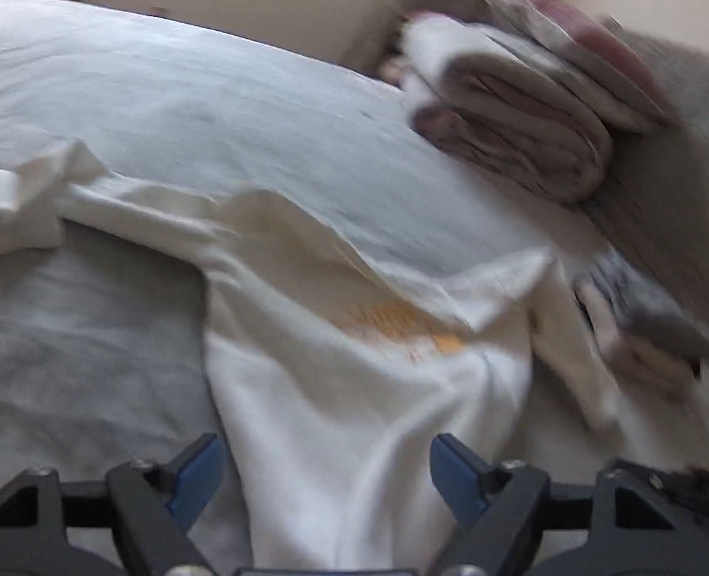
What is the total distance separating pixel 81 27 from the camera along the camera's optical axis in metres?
0.861

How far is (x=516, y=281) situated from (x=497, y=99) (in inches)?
27.05

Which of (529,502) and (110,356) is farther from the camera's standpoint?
(110,356)

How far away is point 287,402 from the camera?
0.278m

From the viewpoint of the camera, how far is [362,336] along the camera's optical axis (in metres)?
0.369

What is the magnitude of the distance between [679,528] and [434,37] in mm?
1259

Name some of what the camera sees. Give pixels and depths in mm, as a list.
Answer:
- cream-white garment (333, 367): 302 mm
- grey bed (16, 327): 240 mm

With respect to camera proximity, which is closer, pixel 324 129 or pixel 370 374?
pixel 370 374

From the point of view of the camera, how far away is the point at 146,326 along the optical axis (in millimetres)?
293

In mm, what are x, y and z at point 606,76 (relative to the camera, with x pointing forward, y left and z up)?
(937, -609, 520)

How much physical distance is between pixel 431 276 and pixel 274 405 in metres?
0.287

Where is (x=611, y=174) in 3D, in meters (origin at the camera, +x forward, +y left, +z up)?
(1.105, -0.691, 0.318)

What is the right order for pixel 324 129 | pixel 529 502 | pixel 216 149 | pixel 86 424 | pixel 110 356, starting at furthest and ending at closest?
pixel 324 129 > pixel 216 149 > pixel 110 356 > pixel 86 424 > pixel 529 502

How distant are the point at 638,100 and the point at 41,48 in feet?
4.379

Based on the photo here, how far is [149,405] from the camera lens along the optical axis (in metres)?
0.249

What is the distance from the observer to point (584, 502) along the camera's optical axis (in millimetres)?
82

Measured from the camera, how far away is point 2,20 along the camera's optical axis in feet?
2.480

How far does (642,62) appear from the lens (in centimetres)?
93.4
